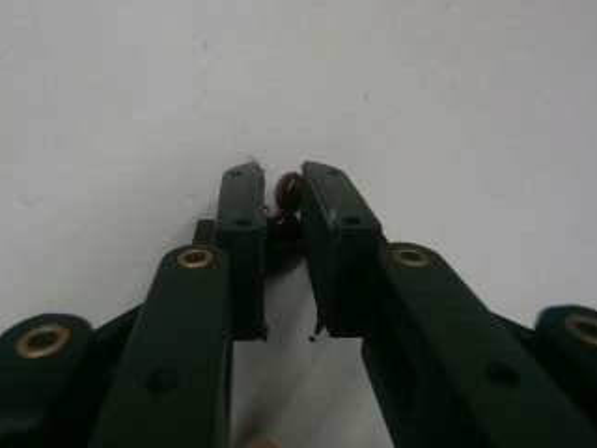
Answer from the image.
The camera sees the surface at (331, 305) at a depth of 8.3 cm.
The camera sees the surface at (38, 196) at a depth of 10.6 cm.
The camera sees the surface at (58, 230) at a depth of 10.3 cm.
The camera sees the surface at (28, 107) at a depth of 11.9 cm.
The camera sees the surface at (71, 404) at a depth of 5.0 cm.
The camera sees the surface at (142, 101) at a depth of 12.6 cm.
